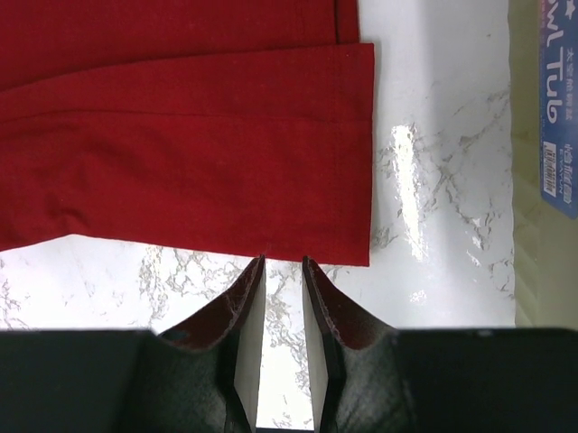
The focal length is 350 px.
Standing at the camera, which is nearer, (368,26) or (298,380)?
(368,26)

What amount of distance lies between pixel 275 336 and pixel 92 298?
0.152 metres

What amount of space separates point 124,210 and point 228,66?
121mm

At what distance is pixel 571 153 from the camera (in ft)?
0.342

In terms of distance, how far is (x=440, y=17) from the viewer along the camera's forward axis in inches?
6.86

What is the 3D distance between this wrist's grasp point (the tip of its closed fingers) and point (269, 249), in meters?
0.079

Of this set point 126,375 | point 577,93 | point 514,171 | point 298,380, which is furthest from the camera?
point 298,380

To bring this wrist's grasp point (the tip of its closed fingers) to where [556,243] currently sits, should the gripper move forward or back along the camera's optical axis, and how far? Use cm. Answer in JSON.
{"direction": "back", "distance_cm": 2.8}

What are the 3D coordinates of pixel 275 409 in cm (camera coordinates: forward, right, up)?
(28.2, -1.0, -15.4)

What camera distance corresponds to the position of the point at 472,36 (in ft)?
0.570

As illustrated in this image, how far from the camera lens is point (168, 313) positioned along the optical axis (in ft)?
0.891

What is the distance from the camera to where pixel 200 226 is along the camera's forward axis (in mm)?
234

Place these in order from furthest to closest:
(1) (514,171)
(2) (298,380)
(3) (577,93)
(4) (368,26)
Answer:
1. (2) (298,380)
2. (4) (368,26)
3. (1) (514,171)
4. (3) (577,93)

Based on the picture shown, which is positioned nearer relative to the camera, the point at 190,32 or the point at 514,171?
the point at 514,171

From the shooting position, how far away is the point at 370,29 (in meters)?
0.182

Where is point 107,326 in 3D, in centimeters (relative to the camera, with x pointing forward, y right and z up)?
(28.8, -14.8, -9.0)

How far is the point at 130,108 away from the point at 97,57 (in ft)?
0.119

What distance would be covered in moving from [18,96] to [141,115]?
3.37 inches

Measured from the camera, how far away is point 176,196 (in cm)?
23.0

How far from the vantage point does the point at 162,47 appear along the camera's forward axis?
0.669 feet

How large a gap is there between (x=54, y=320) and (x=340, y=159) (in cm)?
27.8

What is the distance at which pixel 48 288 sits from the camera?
29.0 cm

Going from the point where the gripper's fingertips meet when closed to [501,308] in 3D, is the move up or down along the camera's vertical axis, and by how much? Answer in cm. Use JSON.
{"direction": "down", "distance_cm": 3.5}

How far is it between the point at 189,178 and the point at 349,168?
10.0 centimetres

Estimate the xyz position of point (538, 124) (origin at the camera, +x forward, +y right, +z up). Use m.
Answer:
(0.127, 0.091, 0.034)

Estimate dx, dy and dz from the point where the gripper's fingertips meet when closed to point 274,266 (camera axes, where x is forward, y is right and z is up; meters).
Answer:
(0.090, -0.007, -0.012)
